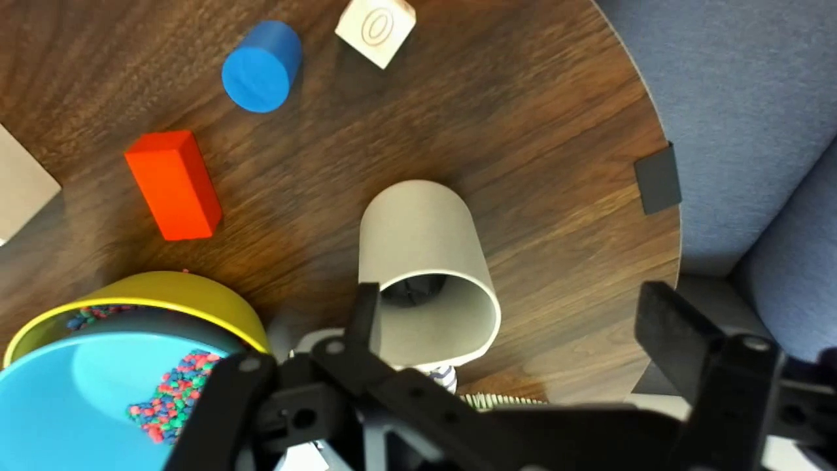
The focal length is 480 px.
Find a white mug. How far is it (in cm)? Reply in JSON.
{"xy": [418, 229], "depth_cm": 27.3}
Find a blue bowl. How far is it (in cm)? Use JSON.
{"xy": [65, 405], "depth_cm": 35.6}
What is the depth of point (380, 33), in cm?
24.1
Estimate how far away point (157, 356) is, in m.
0.370
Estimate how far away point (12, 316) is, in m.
0.366
